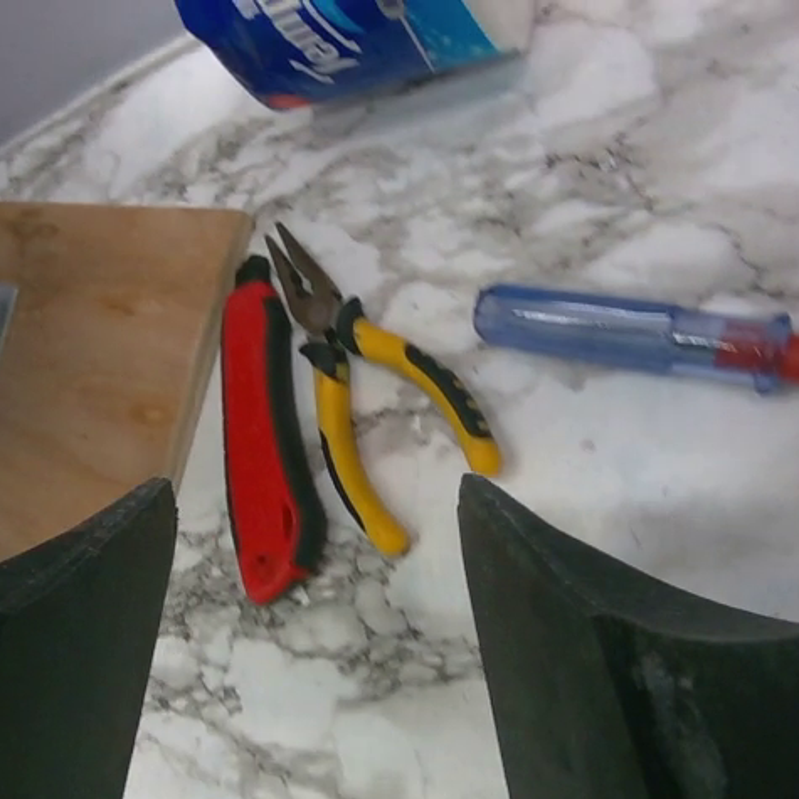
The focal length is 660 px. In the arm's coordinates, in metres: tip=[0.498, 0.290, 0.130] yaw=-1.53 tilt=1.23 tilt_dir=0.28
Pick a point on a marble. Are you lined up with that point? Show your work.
Marble: at (675, 150)
Going straight down, the gripper lands at: (492, 533)
Gap right in the picture ≈ 0.078 m
Gap up in the picture ≈ 0.125 m
Picture right, in the arm's axes = (cos(yaw), sin(yaw)) = (cos(-1.53), sin(-1.53)) = (0.041, -0.999)
Picture up, in the arm's axes = (-sin(yaw), cos(yaw)) = (0.999, 0.041)
Move = gap right * picture right + gap up * picture up = 0.078 * (0.041, -0.999) + 0.125 * (0.999, 0.041) = (0.128, -0.073) m
New position = tip + move = (0.498, 0.290) + (0.128, -0.073) = (0.626, 0.217) m
Length of the move = sqrt(0.128^2 + (-0.073)^2) = 0.147 m
Lined up (within 0.02 m)? 0.147 >= 0.02, so no
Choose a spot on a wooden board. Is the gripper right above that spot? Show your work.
Wooden board: at (110, 349)
Going straight down, the gripper lands at: (492, 533)
Gap right in the picture ≈ -0.199 m
Gap up in the picture ≈ 0.109 m
Picture right, in the arm's axes = (cos(yaw), sin(yaw)) = (cos(-1.53), sin(-1.53)) = (0.041, -0.999)
Picture up, in the arm's axes = (-sin(yaw), cos(yaw)) = (0.999, 0.041)
Move = gap right * picture right + gap up * picture up = -0.199 * (0.041, -0.999) + 0.109 * (0.999, 0.041) = (0.101, 0.203) m
New position = tip + move = (0.498, 0.290) + (0.101, 0.203) = (0.599, 0.493) m
Length of the move = sqrt(0.101^2 + 0.203^2) = 0.227 m
Lined up (within 0.02 m)? 0.227 >= 0.02, so no
